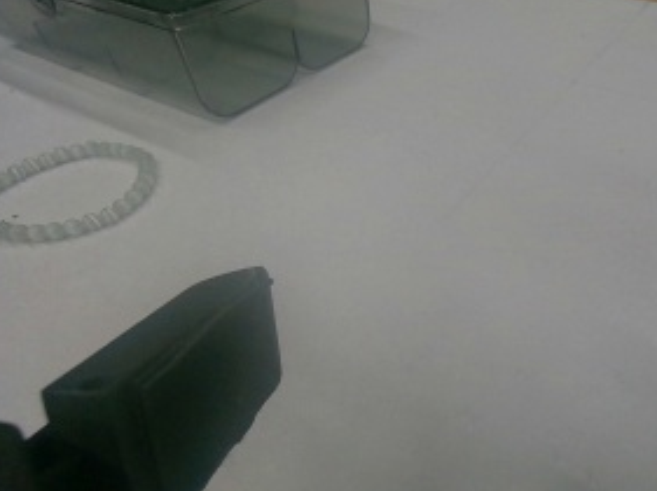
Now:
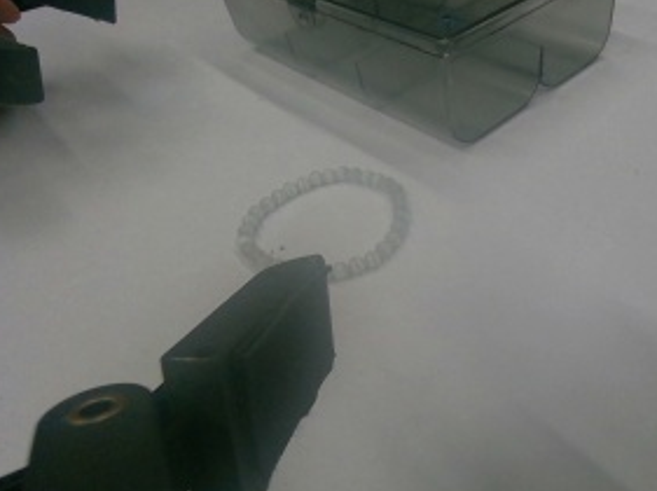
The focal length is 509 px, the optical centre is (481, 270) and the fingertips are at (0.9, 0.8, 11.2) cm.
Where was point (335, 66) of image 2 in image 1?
[90, 55]
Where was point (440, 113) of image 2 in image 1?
[188, 87]
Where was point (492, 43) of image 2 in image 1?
[232, 21]
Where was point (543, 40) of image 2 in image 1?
[294, 24]
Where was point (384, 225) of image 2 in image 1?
[126, 186]
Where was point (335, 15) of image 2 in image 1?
out of view
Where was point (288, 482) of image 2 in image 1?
out of view
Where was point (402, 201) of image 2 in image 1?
[149, 166]
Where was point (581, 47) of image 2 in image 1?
[340, 34]
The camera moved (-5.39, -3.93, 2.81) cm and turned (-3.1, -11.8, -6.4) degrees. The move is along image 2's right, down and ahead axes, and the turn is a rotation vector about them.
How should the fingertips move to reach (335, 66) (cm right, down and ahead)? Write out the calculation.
Same point in image 1: (90, 55)
Lens distortion: small
With the camera's turn undone = (90, 55) rotated by (3.1, 11.8, 6.4) degrees = (252, 16)
Shift in x = 252 − 335 = -83 px
Pixels from centre = 252 − 481 = -229 px
Depth = (focal length × move right − pixels from centre × move ahead) ÷ shift = (509 × (-5.39) − (-229) × 2.81) ÷ (-83) = (-2743.51 − (-643.49)) ÷ (-83) = -2100.02 ÷ (-83) = 25.3 cm
Right of the camera = (x − centre x) × depth ÷ focal length = (335 − 481) × 25.3 ÷ 509 = -7.3 cm
Down from the camera = (y − centre y) × depth ÷ focal length = (66 − 270) × 25.3 ÷ 509 = -10.1 cm
Offset = (right, down, depth) − fingertips = (-7.3, -10.1, 25.3) − (0.9, 0.8, 11.2) = (-8.2, -10.9, 14.1) cm
Between the fingers? no
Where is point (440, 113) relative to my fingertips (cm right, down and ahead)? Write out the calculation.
Same point in image 1: (188, 87)
Lens distortion: small
With the camera's turn undone = (188, 87) rotated by (3.1, 11.8, 6.4) degrees = (331, 48)
Shift in x = 331 − 440 = -109 px
Pixels from centre = 331 − 481 = -150 px
Depth = (focal length × move right − pixels from centre × move ahead) ÷ shift = (509 × (-5.39) − (-150) × 2.81) ÷ (-109) = (-2743.51 − (-421.5)) ÷ (-109) = -2322.01 ÷ (-109) = 21.3 cm
Right of the camera = (x − centre x) × depth ÷ focal length = (440 − 481) × 21.3 ÷ 509 = -1.7 cm
Down from the camera = (y − centre y) × depth ÷ focal length = (113 − 270) × 21.3 ÷ 509 = -6.6 cm
Offset = (right, down, depth) − fingertips = (-1.7, -6.6, 21.3) − (0.9, 0.8, 11.2) = (-2.6, -7.4, 10.1) cm
Between the fingers? no
